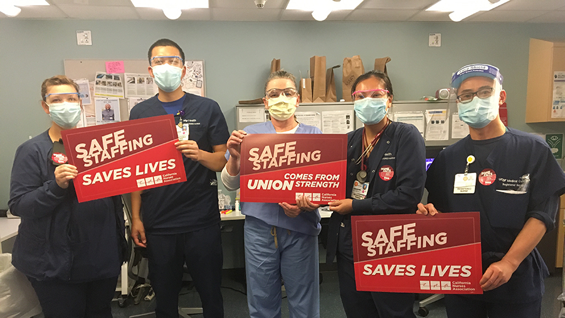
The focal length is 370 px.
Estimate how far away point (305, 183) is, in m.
1.327
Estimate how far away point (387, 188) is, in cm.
127.7
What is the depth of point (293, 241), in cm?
145.5
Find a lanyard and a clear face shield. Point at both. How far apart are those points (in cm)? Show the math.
Lanyard: at (369, 146), depth ~ 135.2 cm
Clear face shield: at (476, 94), depth ~ 121.2 cm
Offset across the image ~ 35.9 cm
Depth offset = 135.2 - 121.2 = 14.0 cm
Straight-line distance = sqrt(offset across the image**2 + depth offset**2) = sqrt(35.9**2 + 14.0**2) = 38.5 cm
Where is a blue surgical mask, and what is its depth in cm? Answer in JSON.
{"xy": [479, 111], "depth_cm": 119.2}
